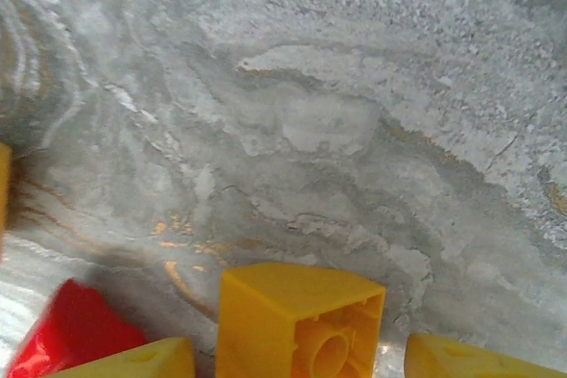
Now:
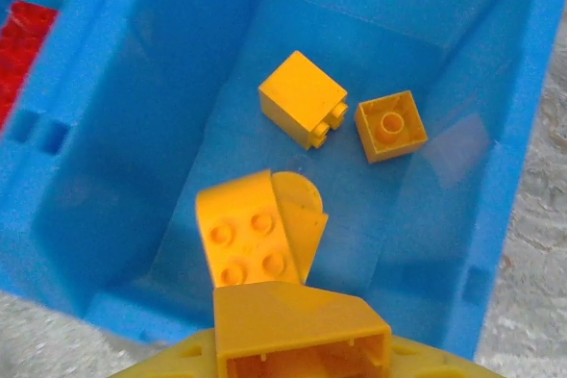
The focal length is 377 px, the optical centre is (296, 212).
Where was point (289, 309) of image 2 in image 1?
moved
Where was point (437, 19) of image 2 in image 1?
out of view
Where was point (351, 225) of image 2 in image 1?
out of view
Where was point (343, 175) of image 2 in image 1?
out of view
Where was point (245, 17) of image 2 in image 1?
out of view
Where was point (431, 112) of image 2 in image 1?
out of view
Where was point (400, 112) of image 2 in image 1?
out of view
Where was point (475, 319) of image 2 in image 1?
moved
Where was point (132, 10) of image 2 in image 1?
out of view
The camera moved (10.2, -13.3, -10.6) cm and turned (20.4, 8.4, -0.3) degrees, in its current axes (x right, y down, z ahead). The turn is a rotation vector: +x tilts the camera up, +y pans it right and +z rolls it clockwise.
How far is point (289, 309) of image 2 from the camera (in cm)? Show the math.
Same point in image 1: it moved, so can't triangulate
Depth ≈ 8.3 cm
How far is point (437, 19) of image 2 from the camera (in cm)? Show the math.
Same point in image 1: out of view, so can't triangulate
Depth ≈ 22.6 cm
